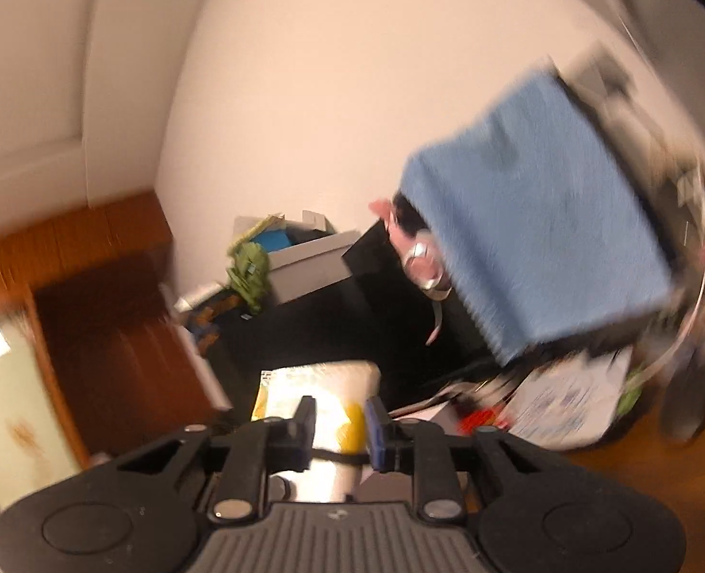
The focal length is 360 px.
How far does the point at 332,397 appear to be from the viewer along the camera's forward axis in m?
0.212

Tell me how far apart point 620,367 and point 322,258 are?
666 mm

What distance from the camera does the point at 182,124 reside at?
1.556 meters

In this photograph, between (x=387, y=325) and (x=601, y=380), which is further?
(x=387, y=325)

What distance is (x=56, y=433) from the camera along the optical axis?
4.239 feet

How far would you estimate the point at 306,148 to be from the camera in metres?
1.002

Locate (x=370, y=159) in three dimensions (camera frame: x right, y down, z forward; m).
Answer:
(0.045, -0.318, 0.857)

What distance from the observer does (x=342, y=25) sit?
2.515 feet

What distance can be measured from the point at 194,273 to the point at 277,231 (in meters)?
1.241

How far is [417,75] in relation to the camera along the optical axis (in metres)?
0.686

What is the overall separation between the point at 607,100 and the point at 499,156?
25.0 cm

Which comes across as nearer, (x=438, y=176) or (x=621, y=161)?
(x=621, y=161)

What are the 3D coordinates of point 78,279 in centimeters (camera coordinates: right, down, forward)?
(-163.5, -8.8, 168.6)

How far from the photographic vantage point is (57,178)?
4.800 feet

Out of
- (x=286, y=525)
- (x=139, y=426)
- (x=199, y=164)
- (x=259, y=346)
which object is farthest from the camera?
(x=139, y=426)

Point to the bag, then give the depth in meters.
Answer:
(327, 390), 0.217 meters

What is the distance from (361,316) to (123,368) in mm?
2010

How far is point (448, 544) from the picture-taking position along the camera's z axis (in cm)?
4.3
